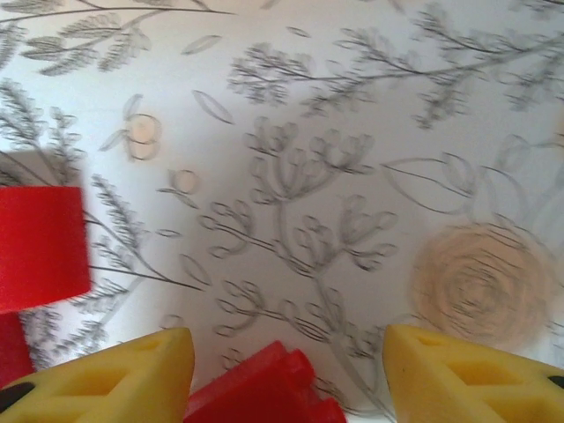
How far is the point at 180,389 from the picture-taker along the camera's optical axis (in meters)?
0.083

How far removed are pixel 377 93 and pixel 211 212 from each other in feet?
0.192

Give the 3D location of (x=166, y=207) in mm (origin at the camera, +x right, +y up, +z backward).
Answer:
(-35, 1, -101)

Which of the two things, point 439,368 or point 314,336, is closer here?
point 439,368

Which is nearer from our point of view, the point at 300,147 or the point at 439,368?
the point at 439,368

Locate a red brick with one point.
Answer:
(264, 392)

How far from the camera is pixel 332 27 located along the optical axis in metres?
0.098

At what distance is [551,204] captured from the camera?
9.5 centimetres

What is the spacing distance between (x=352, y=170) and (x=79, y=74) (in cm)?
8.6

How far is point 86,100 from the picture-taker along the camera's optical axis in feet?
0.333

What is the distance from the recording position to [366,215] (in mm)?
98

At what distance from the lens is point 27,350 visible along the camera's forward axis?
0.103 meters

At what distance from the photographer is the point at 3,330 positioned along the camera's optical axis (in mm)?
96

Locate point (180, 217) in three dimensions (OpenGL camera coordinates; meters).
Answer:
(-0.031, -0.002, -0.101)

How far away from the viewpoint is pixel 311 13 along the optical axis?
0.322 ft

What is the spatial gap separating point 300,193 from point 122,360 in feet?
0.195

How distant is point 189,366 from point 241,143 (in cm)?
6.3

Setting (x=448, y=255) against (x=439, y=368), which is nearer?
(x=439, y=368)
